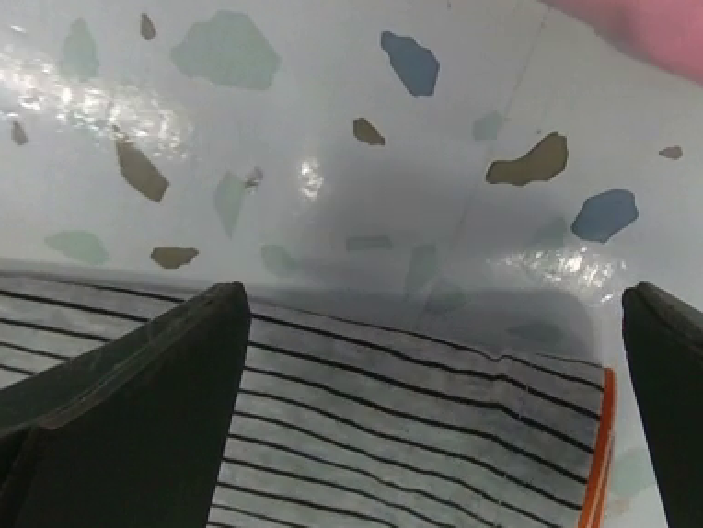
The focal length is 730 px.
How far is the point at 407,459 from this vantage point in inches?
7.13

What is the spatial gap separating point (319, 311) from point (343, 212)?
27 mm

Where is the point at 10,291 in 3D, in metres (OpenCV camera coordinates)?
(-0.080, 0.006, 0.181)

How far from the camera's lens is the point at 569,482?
0.562 ft

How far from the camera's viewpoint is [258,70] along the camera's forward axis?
15.4cm

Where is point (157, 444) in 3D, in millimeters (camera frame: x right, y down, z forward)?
(-27, 25, 108)

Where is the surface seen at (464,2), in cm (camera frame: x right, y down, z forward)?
(2.3, -5.4, 14.4)

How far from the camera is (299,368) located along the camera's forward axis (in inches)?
7.00

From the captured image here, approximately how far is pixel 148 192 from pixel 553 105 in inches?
3.63

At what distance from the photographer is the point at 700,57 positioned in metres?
0.130

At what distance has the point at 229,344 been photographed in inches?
5.57

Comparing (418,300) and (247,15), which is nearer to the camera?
(247,15)

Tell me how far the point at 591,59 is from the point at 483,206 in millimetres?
40

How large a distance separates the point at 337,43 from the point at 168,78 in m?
0.037

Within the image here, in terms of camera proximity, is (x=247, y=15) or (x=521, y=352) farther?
(x=521, y=352)

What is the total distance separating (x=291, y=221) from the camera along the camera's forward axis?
169mm

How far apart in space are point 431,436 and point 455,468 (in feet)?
0.034

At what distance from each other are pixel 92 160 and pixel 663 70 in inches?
4.98

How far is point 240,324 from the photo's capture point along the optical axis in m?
0.149

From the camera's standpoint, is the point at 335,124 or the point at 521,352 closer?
the point at 335,124

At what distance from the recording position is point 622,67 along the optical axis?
0.147m
